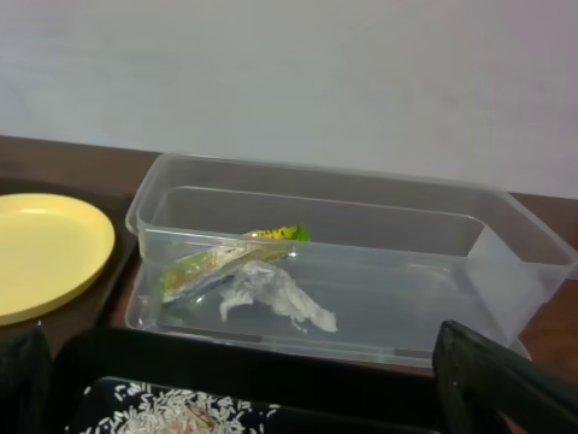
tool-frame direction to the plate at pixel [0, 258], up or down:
down
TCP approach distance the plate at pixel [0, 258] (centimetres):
23.5
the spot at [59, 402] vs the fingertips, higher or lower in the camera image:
lower
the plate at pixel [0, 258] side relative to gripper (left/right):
left
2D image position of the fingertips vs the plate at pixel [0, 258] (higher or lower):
lower
